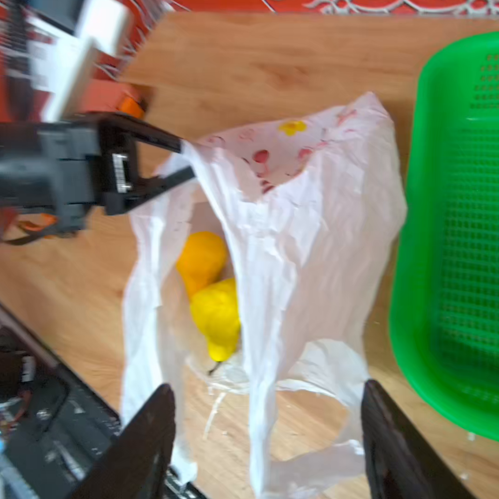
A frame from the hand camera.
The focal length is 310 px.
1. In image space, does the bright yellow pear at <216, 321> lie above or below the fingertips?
above
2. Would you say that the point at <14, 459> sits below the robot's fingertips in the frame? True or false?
true
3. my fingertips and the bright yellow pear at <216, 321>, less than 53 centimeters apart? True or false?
true
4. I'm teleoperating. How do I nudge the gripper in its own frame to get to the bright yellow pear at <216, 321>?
6.1 centimeters left; 15.9 centimeters down; 19.9 centimeters forward
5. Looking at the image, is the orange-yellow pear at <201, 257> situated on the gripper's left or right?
left
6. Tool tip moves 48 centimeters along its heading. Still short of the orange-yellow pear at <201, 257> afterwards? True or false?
false
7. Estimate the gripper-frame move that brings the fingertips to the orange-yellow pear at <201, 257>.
9.0 centimeters left; 12.9 centimeters down; 27.4 centimeters forward
